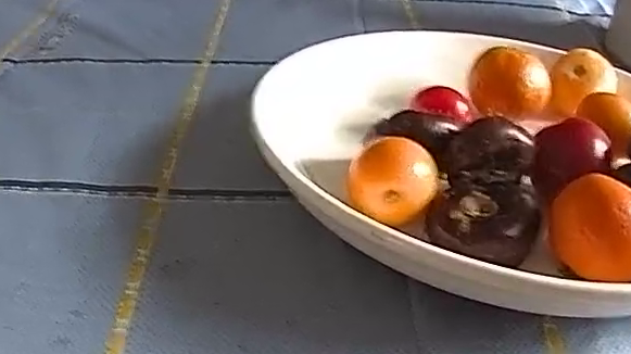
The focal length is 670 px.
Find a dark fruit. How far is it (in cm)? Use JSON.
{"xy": [482, 222], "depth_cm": 24.2}
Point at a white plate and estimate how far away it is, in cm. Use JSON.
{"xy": [319, 99], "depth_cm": 34.8}
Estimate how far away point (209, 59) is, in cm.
44.5
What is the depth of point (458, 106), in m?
0.323
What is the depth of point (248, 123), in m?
0.365
